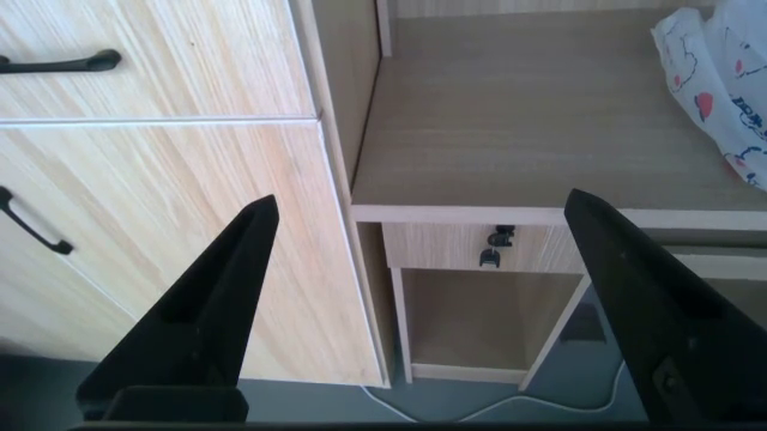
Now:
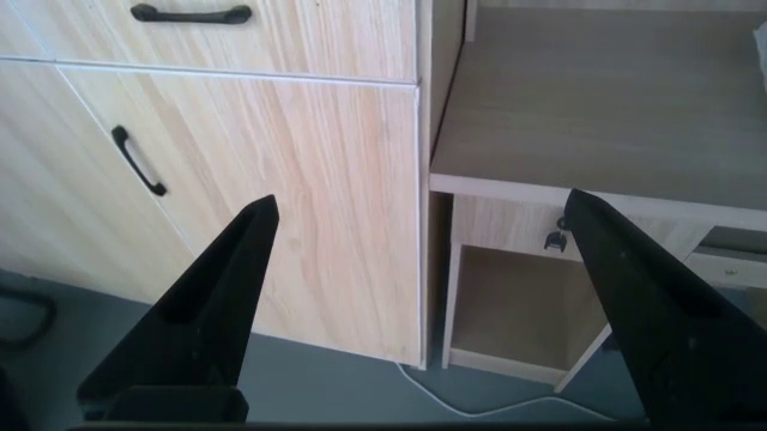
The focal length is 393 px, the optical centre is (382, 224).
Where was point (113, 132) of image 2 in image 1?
out of view
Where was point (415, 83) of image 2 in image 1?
[315, 116]
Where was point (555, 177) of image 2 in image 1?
[481, 196]
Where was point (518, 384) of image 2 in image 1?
[484, 389]
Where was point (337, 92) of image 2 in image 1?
[235, 132]
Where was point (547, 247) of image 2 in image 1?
[482, 263]
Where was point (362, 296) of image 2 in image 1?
[310, 328]
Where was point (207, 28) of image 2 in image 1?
[74, 76]
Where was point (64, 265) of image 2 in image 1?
out of view
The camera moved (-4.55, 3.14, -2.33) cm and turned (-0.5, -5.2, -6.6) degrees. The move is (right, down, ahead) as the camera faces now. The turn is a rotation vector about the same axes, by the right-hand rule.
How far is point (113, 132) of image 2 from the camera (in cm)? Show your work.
Same point in image 1: out of view, so can't triangulate
Estimated depth ~ 50.4 cm
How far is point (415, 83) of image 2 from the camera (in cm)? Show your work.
Same point in image 1: (315, 116)
Lens distortion: small
Without the rotation = (315, 116) rotated by (0.5, 5.2, 6.6) degrees = (364, 108)
Parallax in x = 364 - 415 = -51 px
Pixels from centre = 364 - 382 = -18 px
Depth = (focal length * move right - pixels from centre * move ahead) / parallax = (393 * (-4.55) - (-18) * (-2.33)) / (-51) = (-1788.15 - 41.94) / (-51) = -1830.09 / (-51) = 35.9 cm
